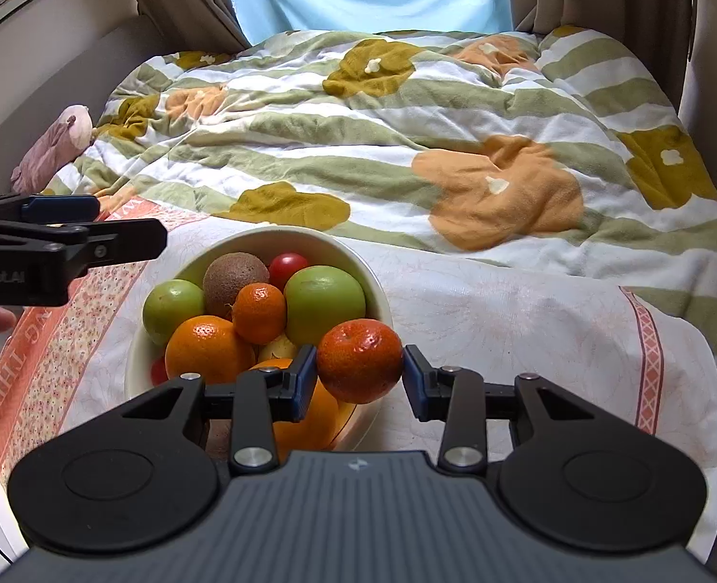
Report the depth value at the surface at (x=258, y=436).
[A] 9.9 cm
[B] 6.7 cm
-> B
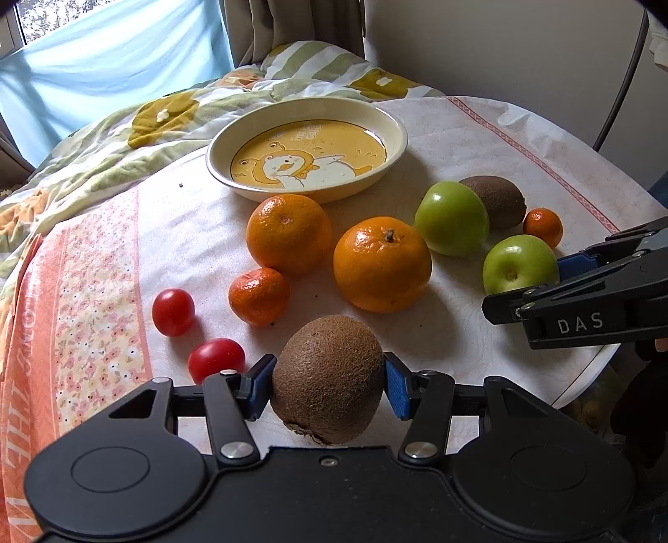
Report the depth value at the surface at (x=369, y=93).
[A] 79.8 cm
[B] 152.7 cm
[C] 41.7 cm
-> A
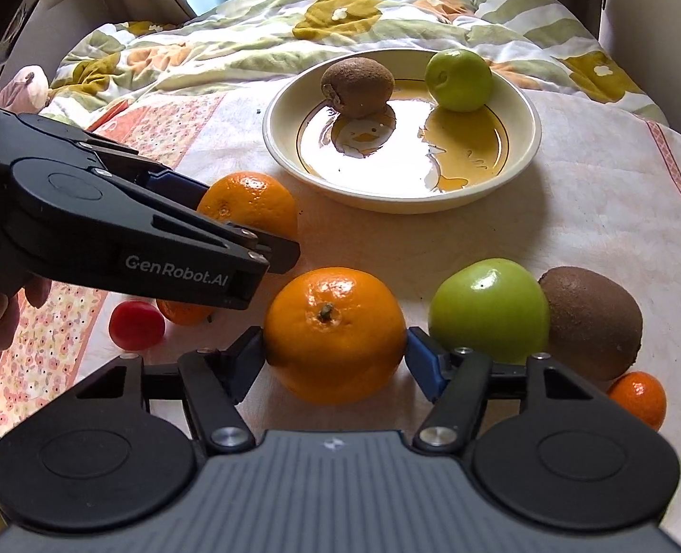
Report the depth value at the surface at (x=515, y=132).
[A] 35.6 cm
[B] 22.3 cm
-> B
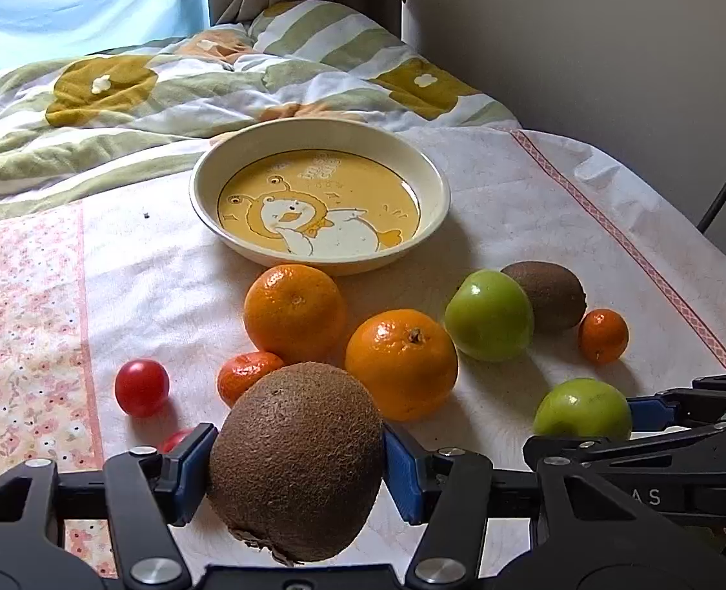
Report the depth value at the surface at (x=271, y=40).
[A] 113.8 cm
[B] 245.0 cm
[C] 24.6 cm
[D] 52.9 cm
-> A
